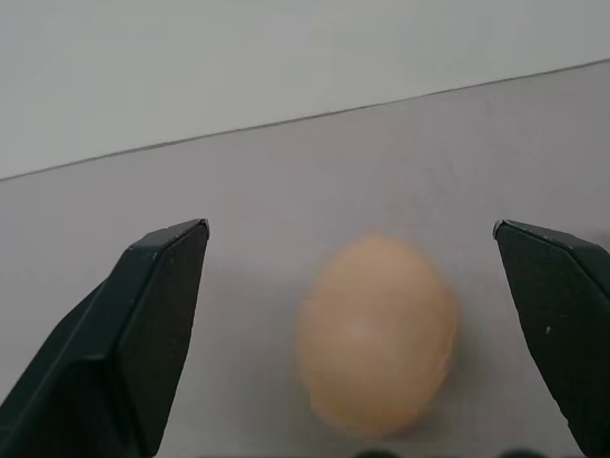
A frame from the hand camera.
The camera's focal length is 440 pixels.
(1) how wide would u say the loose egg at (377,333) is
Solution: 3.9 centimetres
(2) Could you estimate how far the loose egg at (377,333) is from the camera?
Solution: 9.9 centimetres
